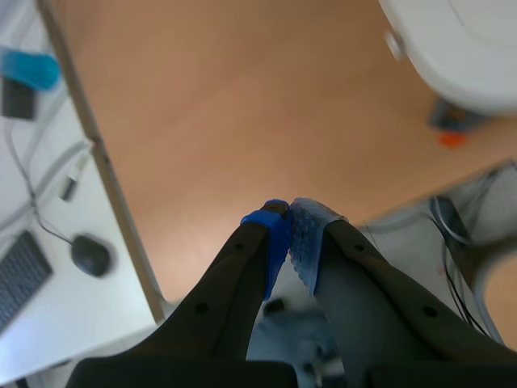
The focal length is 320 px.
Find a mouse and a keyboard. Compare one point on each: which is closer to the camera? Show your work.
Mouse: at (90, 255), depth ≈ 55.7 cm
Keyboard: at (26, 268), depth ≈ 65.7 cm
Compare the depths: 55.7 < 65.7
Answer: mouse
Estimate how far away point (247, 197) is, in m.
0.457
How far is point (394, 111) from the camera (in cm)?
37.3
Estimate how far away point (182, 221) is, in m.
0.507
